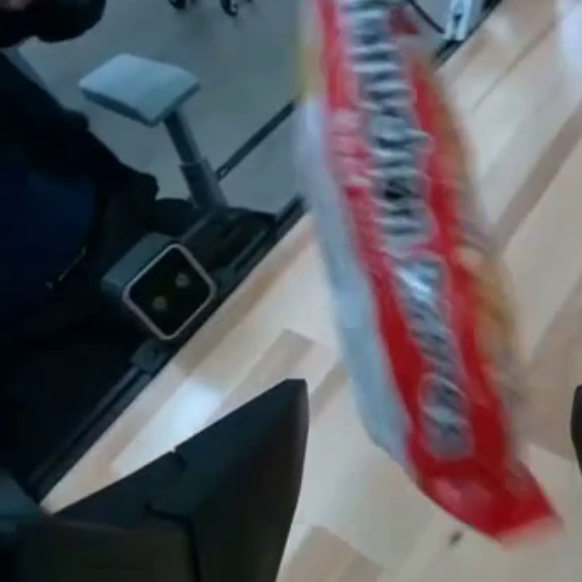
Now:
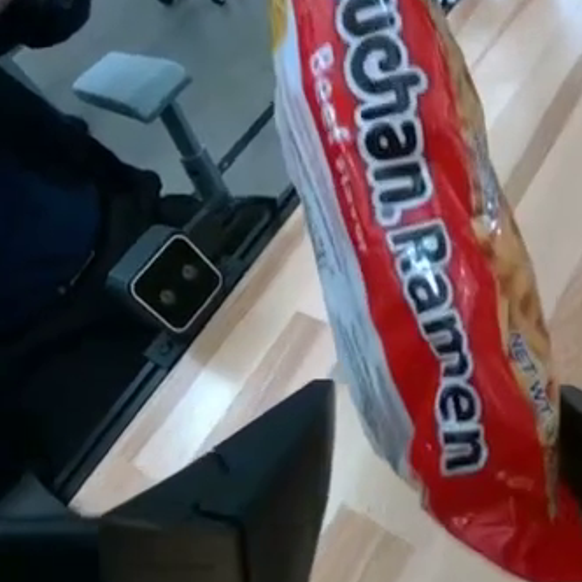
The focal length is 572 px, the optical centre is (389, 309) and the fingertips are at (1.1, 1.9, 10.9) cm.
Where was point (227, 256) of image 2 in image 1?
[221, 268]
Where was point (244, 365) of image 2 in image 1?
[230, 377]
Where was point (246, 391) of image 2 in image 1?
[231, 402]
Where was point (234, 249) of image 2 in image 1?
[229, 261]
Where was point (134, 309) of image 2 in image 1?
[125, 314]
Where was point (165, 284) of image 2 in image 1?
[159, 291]
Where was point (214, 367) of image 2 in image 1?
[200, 376]
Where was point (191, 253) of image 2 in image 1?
[186, 263]
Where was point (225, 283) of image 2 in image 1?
[217, 294]
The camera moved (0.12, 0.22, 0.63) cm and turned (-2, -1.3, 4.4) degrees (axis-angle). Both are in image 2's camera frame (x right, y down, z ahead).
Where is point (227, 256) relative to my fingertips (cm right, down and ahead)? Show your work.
In image 1: (221, 268)
Lens distortion: small
Corrected for the turn = (221, 268) rotated by (2, 1.3, -4.4) degrees = (231, 261)
Shift in y = 261 - 256 = 5 px, too small to triangulate
Estimated depth ≈ 34.3 cm
Right of the camera = (x - centre x) * depth / focal length = (227 - 389) * 34.3 / 572 = -9.7 cm
Down from the camera = (y - centre y) * depth / focal length = (256 - 309) * 34.3 / 572 = -3.2 cm
Offset = (right, down, depth) - fingertips = (-9.7, -3.2, 34.3) - (1.1, 1.9, 10.9) = (-10.8, -5.1, 23.4) cm
Would the fingertips close on that exact spot? no
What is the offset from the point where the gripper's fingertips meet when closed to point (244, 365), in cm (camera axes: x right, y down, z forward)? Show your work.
In image 1: (230, 377)
Lens distortion: small
Corrected for the turn = (230, 377) rotated by (2, 1.3, -4.4) degrees = (249, 368)
Shift in x = 249 - 244 = 5 px, too small to triangulate
Estimated depth ≈ 30.7 cm
Right of the camera = (x - centre x) * depth / focal length = (244 - 389) * 30.7 / 572 = -7.8 cm
Down from the camera = (y - centre y) * depth / focal length = (365 - 309) * 30.7 / 572 = 3.0 cm
Offset = (right, down, depth) - fingertips = (-7.8, 3.0, 30.7) - (1.1, 1.9, 10.9) = (-8.9, 1.1, 19.8) cm
Would the fingertips close on that exact spot? no
